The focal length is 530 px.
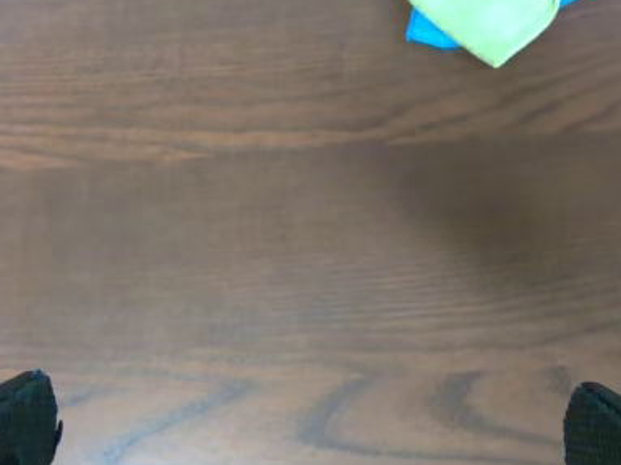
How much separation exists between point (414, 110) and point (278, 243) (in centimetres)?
15.7

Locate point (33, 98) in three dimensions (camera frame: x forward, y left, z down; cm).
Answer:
(45.1, 24.1, -11.7)

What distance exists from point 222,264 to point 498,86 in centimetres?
26.7

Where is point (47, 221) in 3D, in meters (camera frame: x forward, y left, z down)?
(0.413, 0.208, -0.009)

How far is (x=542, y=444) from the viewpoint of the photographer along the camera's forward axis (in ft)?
1.13

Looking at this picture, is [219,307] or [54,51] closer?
[219,307]

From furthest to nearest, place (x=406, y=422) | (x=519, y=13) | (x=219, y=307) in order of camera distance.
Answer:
1. (x=519, y=13)
2. (x=219, y=307)
3. (x=406, y=422)

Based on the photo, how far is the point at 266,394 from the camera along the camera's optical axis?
0.36 meters

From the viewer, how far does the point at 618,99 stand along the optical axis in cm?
42.5

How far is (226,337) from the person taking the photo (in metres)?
0.38

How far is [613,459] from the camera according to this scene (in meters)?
0.08

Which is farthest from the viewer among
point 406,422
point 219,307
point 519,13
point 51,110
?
point 51,110

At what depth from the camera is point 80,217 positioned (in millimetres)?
412

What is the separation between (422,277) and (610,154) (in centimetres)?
18.1

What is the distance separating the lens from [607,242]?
15.24 inches

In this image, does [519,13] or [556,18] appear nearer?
[519,13]

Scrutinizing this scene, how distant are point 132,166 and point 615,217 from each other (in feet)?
1.24

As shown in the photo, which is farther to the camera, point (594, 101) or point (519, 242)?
point (594, 101)

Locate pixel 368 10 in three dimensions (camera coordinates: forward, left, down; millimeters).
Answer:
(465, -52, -197)

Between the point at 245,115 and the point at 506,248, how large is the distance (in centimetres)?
23.1

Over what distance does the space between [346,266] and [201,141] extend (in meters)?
0.16

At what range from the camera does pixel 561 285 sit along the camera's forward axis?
37.8 cm

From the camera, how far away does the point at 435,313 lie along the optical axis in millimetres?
376
